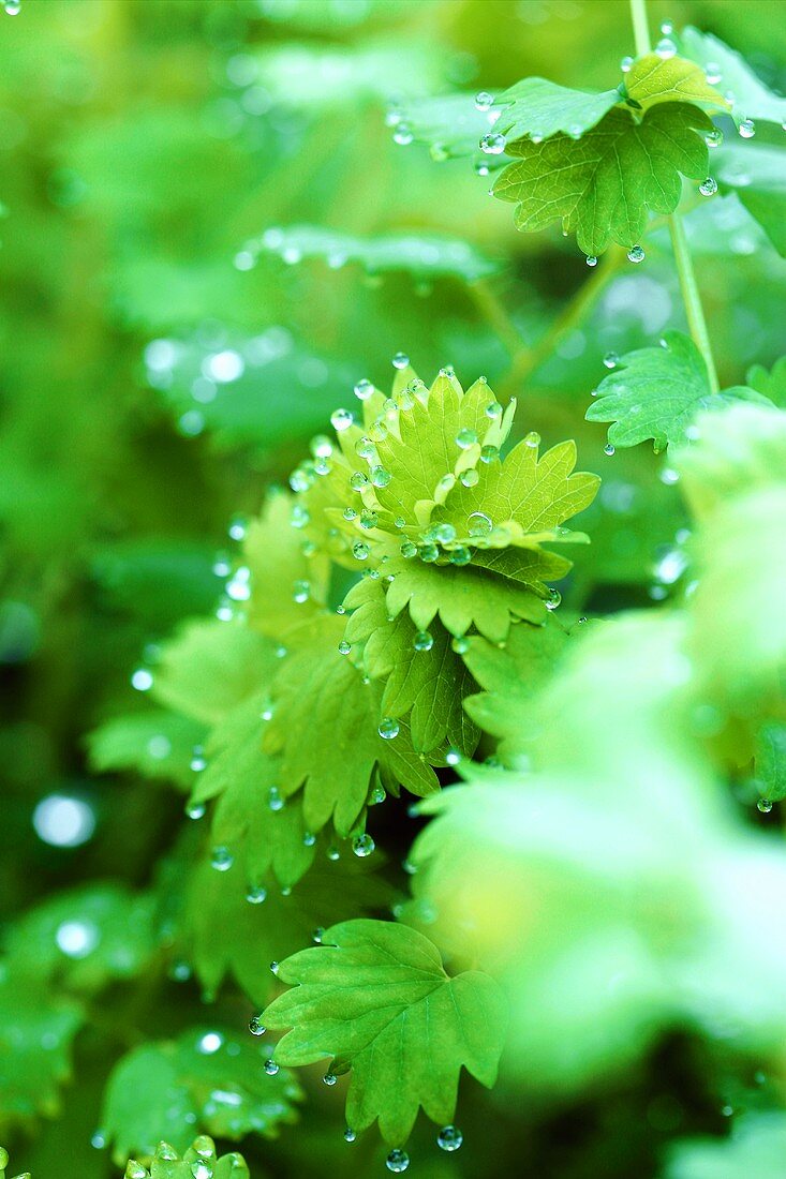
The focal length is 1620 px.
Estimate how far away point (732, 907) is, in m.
0.096
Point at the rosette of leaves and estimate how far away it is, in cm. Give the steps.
Pixel: (436, 541)
Opposite edges: (426, 757), (444, 372)
Apparent span = √((444 - 426)² + (757 - 372)²) = 385 px
Physical span ≈ 3.5 cm
Distance = focal length × physical span / apparent span = 1620 × 3.5 / 385 = 14.7 cm
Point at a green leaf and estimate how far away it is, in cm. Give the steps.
Pixel: (388, 1023)
Opposite edges: (280, 964), (492, 1079)
Apparent span = √((492 - 280)² + (1079 - 964)²) = 241 px
Physical span ≈ 2.1 cm
Distance = focal length × physical span / apparent span = 1620 × 2.1 / 241 = 14.1 cm
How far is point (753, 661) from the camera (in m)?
0.106
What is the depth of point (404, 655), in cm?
14.5
